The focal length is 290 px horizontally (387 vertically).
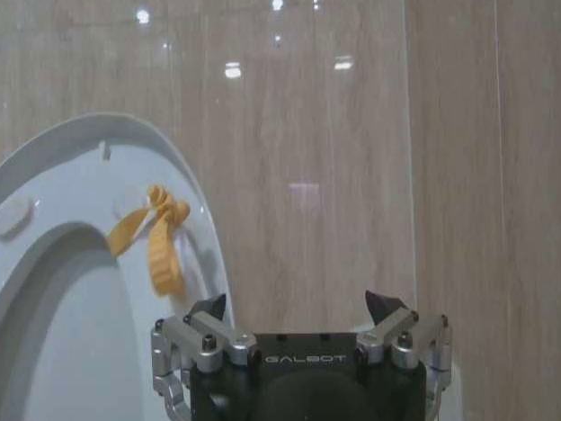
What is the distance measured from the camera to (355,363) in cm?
12.8

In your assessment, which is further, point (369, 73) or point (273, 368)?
point (369, 73)

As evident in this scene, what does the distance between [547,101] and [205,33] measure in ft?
2.16

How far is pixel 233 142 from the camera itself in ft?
2.29

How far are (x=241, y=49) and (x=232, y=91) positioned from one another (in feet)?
0.26

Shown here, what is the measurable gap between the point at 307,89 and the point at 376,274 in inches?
14.20

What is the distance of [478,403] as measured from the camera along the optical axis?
41.1cm

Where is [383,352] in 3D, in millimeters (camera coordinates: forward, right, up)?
(133, 47, -49)

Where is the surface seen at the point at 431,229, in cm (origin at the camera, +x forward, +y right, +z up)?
(57.4, 30.1, -2.9)

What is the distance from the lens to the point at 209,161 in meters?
0.70

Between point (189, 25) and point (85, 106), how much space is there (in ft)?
0.97

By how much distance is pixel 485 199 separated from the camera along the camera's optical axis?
41.0cm

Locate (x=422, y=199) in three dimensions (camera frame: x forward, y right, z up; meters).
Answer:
(0.618, 0.302, 0.018)

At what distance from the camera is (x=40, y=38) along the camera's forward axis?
746 mm

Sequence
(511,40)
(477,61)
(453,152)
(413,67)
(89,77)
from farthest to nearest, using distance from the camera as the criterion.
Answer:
1. (89,77)
2. (413,67)
3. (453,152)
4. (477,61)
5. (511,40)

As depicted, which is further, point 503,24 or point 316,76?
point 316,76

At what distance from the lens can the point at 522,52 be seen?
33.9 cm

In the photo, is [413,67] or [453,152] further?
[413,67]

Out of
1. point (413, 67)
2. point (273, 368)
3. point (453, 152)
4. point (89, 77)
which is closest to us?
point (273, 368)

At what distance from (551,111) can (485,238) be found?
153 mm

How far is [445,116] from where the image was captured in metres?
0.51

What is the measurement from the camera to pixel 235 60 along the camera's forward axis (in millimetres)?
703

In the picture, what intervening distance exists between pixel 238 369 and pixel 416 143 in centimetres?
62.2
